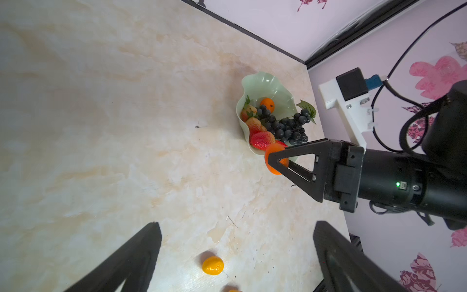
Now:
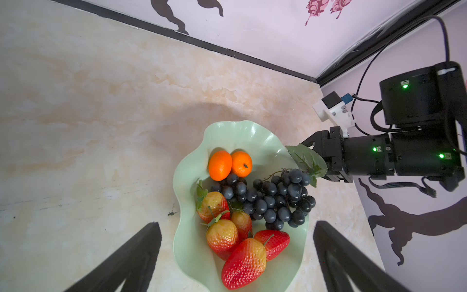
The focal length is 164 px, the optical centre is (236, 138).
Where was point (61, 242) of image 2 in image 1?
[137, 123]
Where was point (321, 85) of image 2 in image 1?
[308, 67]
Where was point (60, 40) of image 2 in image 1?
out of view
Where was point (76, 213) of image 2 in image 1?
[143, 109]
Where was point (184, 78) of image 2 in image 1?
[204, 39]
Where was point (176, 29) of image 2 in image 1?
[197, 2]
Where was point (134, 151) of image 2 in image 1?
[173, 82]
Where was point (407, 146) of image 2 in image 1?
moved
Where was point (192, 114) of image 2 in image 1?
[209, 66]
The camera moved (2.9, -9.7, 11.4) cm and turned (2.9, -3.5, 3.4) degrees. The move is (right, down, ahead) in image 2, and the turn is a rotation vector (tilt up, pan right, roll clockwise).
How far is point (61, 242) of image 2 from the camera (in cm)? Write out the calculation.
Match in image 1: (137, 123)
Lens distortion: small, but non-square pixels can throw off triangulation
Depth by eye ≈ 16.4 cm
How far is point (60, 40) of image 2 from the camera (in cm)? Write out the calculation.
Match in image 1: out of view, so can't triangulate
Depth by eye ≈ 21.4 cm
